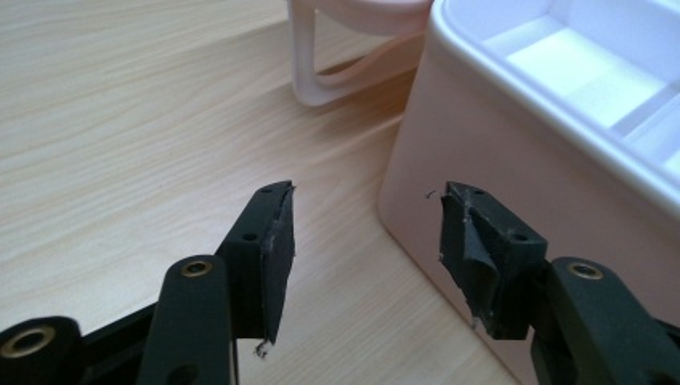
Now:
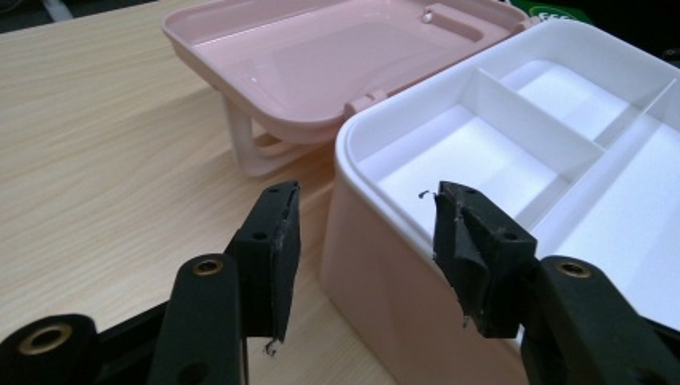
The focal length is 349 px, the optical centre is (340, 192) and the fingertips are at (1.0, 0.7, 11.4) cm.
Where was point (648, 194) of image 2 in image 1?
out of view
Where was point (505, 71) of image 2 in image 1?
out of view
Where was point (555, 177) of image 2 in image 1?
[664, 86]
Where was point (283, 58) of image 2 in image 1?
out of view
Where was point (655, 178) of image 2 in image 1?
out of view
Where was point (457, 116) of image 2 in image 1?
[546, 26]
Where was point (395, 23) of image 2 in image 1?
out of view
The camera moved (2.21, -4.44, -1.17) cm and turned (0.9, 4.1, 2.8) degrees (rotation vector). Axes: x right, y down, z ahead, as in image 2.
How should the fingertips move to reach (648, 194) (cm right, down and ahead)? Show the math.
Same point in image 1: out of view, so can't triangulate
Estimated depth ~ 18.4 cm
Right of the camera ~ 16.4 cm
Down from the camera ~ 0.1 cm
From the fingertips = (right, down, depth) - fingertips = (16.4, 0.1, 18.4) - (1.0, 0.7, 11.4) = (15.4, -0.6, 7.0) cm
Between the fingers? no
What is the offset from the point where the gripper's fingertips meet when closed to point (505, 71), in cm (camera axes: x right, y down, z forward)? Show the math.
Same point in image 1: out of view, so can't triangulate
Estimated depth ~ 22.0 cm
Right of the camera = (x - centre x) * depth / focal length = (505 - 340) * 22.0 / 349 = 10.4 cm
Down from the camera = (y - centre y) * depth / focal length = (71 - 192) * 22.0 / 349 = -7.6 cm
From the fingertips = (right, down, depth) - fingertips = (10.4, -7.6, 22.0) - (1.0, 0.7, 11.4) = (9.4, -8.3, 10.6) cm
Between the fingers? no
